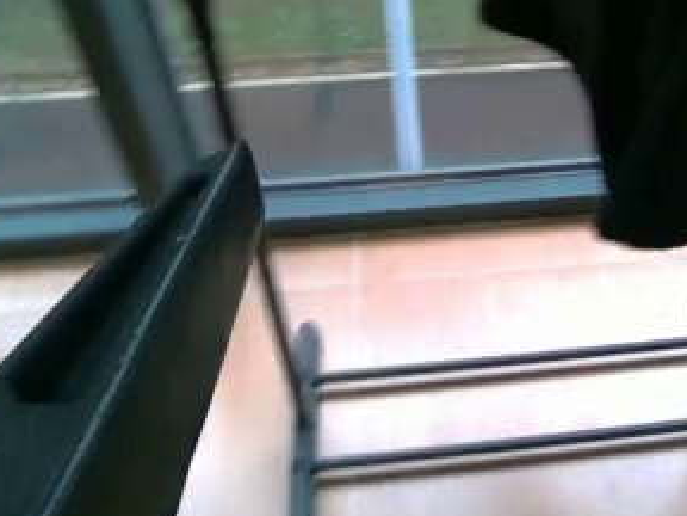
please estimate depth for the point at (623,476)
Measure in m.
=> 1.251 m or so.
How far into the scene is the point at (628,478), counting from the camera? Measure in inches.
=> Roughly 49.1 in.
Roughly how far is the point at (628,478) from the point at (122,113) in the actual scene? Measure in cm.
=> Around 104.6 cm.
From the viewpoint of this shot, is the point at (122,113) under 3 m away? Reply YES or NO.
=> YES
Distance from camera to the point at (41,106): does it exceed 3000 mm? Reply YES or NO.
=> NO
